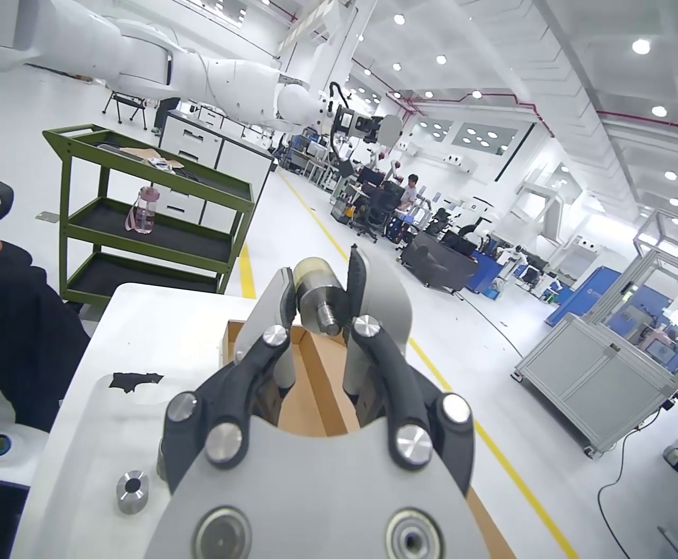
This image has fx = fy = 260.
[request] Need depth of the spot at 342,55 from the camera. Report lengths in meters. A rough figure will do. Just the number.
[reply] 3.83
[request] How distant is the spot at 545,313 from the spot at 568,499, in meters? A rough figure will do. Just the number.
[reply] 5.14
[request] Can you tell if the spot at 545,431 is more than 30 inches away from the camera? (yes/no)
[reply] yes
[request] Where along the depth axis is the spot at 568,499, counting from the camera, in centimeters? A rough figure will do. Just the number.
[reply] 136
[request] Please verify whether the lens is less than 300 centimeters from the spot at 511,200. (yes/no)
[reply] no
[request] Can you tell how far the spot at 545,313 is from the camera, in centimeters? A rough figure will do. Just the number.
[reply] 535
